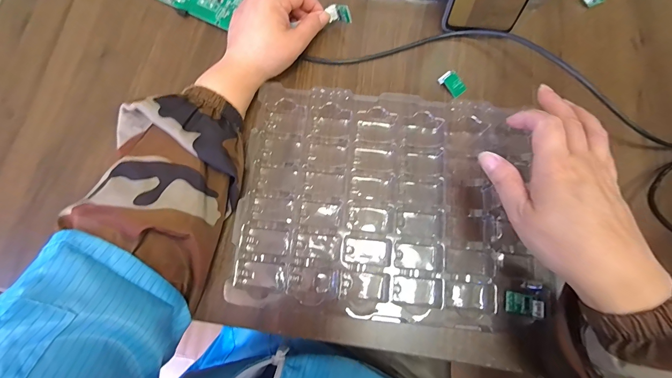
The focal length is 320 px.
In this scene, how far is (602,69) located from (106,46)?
1.751ft

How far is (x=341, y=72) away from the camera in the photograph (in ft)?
1.127

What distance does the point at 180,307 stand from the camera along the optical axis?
0.265 m

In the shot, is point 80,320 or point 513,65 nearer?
point 80,320

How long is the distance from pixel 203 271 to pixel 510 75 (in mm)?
361

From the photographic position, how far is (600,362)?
19.5cm

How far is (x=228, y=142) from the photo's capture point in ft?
0.877

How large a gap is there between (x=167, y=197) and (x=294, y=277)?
12.5cm

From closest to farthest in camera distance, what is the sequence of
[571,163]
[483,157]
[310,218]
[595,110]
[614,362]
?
[614,362], [571,163], [483,157], [310,218], [595,110]

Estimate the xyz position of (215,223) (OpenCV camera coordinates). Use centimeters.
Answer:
(-10.5, 3.0, 27.9)

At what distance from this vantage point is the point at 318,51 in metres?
0.347

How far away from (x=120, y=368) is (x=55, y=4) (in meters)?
0.400

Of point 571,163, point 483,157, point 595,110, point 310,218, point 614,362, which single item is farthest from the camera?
point 595,110

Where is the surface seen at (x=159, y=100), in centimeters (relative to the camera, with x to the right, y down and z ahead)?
(-14.2, -7.1, 25.7)

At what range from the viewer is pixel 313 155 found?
317mm

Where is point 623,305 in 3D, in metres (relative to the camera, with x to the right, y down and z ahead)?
(0.164, 0.067, 0.182)

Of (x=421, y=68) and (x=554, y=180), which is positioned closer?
(x=554, y=180)

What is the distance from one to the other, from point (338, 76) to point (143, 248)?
0.245 m

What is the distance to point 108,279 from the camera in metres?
0.216

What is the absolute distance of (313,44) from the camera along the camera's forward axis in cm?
34.8

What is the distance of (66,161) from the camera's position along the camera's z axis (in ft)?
1.041

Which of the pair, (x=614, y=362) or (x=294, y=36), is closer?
(x=614, y=362)

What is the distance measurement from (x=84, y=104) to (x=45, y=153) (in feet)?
0.201
